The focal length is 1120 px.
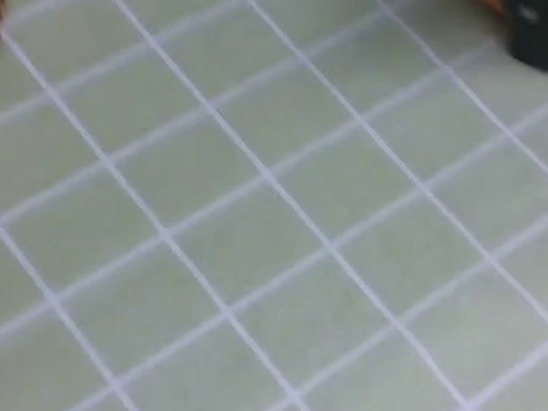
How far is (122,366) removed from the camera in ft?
1.267

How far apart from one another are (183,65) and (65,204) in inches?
3.33

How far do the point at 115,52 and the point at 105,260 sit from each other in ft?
0.330

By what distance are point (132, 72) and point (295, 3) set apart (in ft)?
0.273

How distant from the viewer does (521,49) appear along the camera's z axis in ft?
1.538

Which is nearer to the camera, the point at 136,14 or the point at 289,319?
the point at 289,319

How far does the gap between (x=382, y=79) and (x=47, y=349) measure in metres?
0.184

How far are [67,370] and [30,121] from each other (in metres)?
0.108

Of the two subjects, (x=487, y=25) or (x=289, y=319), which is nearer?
(x=289, y=319)

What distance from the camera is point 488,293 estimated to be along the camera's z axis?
42.3cm

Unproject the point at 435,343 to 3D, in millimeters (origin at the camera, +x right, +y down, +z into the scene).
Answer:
(59, 50, 408)

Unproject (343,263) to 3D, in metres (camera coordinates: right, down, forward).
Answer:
(0.026, 0.022, 0.422)

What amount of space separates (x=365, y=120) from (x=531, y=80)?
0.078 m

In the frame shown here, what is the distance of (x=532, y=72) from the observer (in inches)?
19.12

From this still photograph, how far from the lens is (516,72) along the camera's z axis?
0.485 m

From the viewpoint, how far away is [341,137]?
0.455 metres

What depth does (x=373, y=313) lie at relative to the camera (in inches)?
16.21

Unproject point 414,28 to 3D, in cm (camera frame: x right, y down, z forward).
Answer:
(6.1, -7.8, 49.3)

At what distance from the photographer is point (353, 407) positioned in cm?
39.0

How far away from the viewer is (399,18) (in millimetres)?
496
